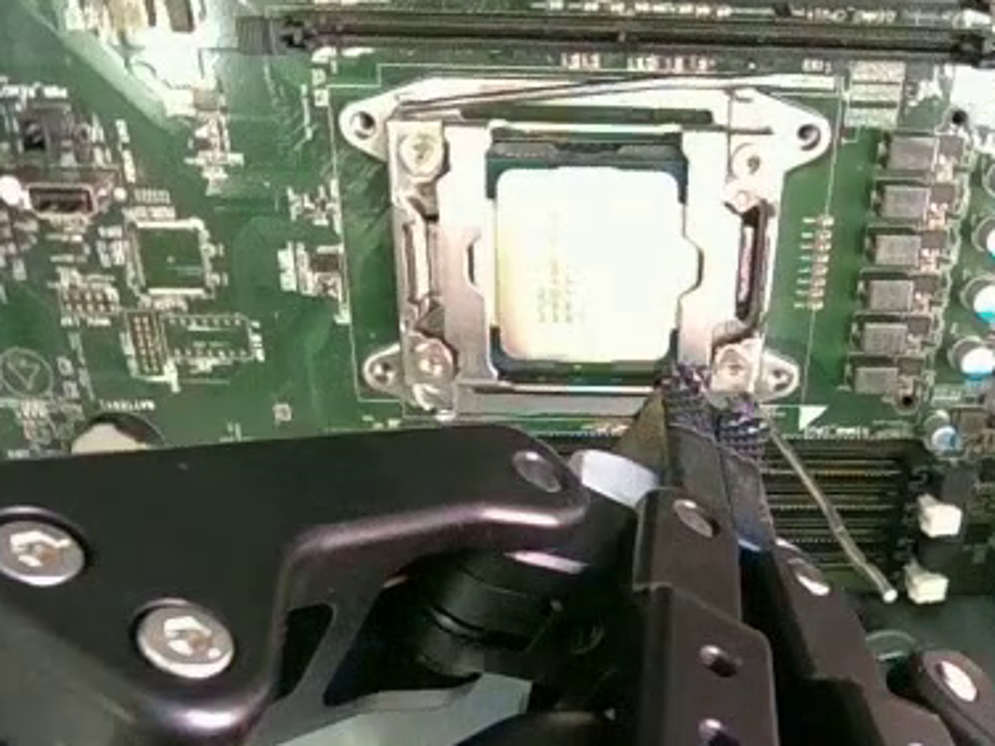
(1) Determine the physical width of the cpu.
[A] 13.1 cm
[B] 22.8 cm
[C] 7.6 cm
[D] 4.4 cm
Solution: D
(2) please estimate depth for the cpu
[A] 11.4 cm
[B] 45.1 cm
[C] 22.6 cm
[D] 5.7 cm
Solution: C
